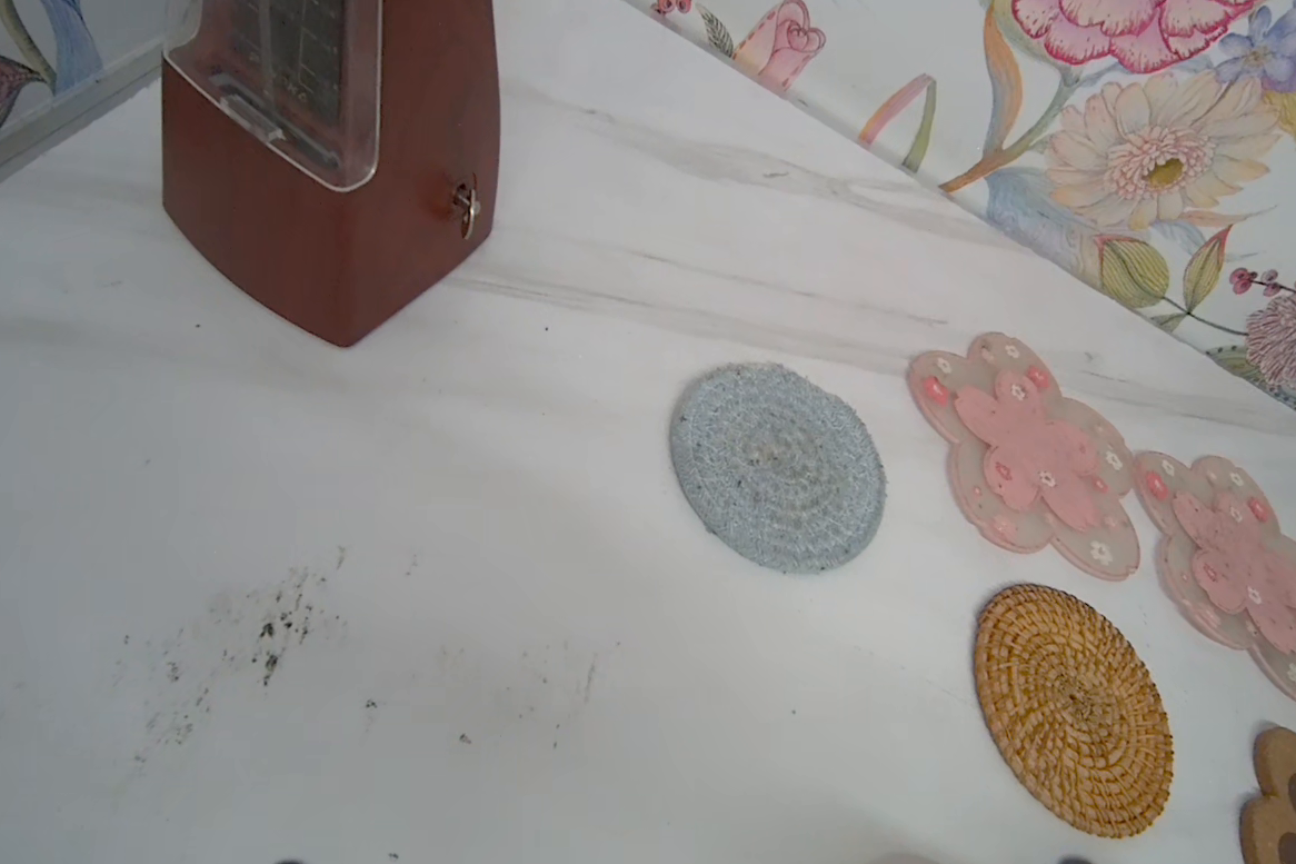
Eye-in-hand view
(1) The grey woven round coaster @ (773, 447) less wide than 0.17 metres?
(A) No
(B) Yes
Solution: (B) Yes
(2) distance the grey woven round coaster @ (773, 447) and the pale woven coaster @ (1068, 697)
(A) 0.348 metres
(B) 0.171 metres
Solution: (B) 0.171 metres
